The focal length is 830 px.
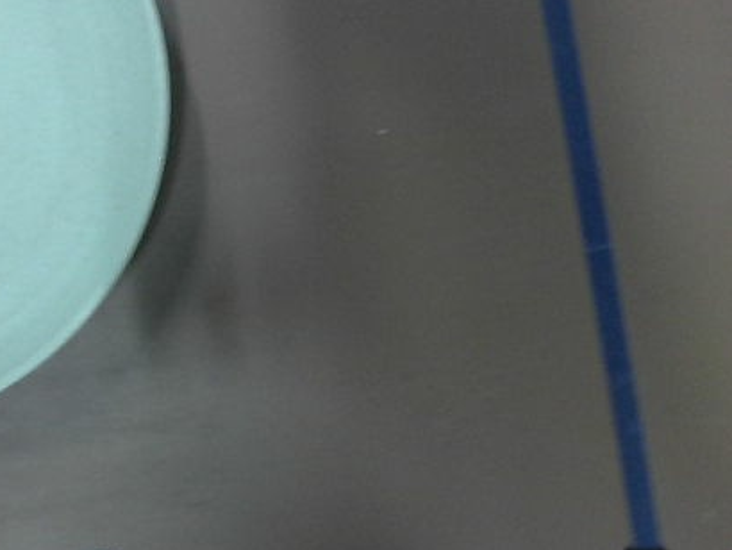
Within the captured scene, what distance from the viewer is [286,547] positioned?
27.4 cm

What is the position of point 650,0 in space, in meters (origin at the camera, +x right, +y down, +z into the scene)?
(0.096, -0.093, 0.288)

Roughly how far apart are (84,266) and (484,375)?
13.6 cm

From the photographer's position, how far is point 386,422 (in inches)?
10.95

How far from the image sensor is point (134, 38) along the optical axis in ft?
0.781

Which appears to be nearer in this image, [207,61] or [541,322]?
[207,61]

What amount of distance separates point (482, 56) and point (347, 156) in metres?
0.057

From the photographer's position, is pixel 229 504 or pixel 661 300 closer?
pixel 229 504

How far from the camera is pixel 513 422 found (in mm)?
286

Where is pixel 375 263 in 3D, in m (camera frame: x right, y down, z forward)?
(0.003, -0.004, 0.275)

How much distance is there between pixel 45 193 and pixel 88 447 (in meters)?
0.082

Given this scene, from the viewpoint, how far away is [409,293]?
277 millimetres

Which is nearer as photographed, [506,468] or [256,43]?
[256,43]

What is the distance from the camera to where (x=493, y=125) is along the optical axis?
11.02 inches

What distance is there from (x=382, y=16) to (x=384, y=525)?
16.9cm

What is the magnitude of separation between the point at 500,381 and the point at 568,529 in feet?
0.189

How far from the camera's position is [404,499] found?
28.0 centimetres

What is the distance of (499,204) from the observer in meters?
0.282

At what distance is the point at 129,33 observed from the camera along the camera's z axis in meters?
0.239

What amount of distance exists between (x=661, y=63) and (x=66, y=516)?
0.249m

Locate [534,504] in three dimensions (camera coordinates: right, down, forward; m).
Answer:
(0.057, 0.079, 0.289)
